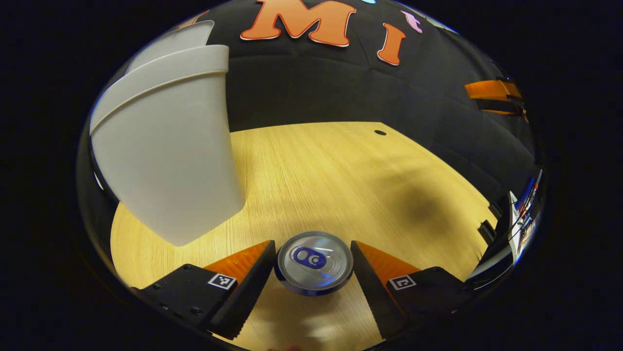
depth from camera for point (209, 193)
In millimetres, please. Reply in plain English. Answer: Relative to the camera, point (209, 193) sits at a depth of 194 millimetres.
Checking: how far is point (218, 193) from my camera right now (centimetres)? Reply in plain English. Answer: Point (218, 193) sits 20.9 centimetres from the camera.
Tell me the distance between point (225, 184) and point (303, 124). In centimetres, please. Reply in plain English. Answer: The segment joining point (225, 184) and point (303, 124) has a length of 46.9 centimetres.
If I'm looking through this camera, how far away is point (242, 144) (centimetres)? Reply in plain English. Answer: Relative to the camera, point (242, 144) sits at a depth of 44.7 centimetres.
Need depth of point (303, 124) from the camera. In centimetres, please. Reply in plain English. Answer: From the viewpoint of this photo, point (303, 124) is 59.1 centimetres away.
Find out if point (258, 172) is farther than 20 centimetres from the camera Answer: Yes
